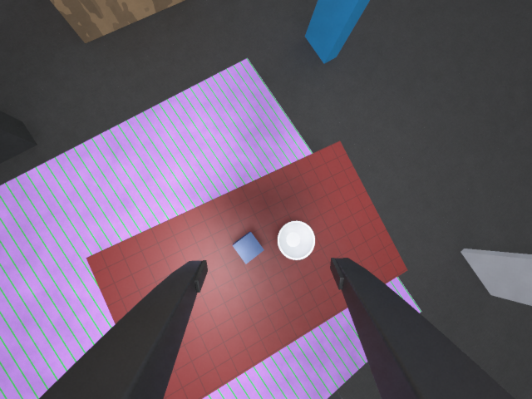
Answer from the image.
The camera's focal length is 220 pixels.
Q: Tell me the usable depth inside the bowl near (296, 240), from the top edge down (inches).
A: about 1.0in
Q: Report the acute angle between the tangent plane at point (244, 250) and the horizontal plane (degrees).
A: about 0 degrees
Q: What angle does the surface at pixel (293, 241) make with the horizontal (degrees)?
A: about 1 degree
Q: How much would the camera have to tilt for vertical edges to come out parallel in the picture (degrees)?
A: about 79 degrees
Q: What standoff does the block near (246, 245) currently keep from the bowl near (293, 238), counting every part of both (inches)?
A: about 1.3in
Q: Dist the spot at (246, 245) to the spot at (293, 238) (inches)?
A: about 4.5in
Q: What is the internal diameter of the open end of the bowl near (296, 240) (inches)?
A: about 2.9in
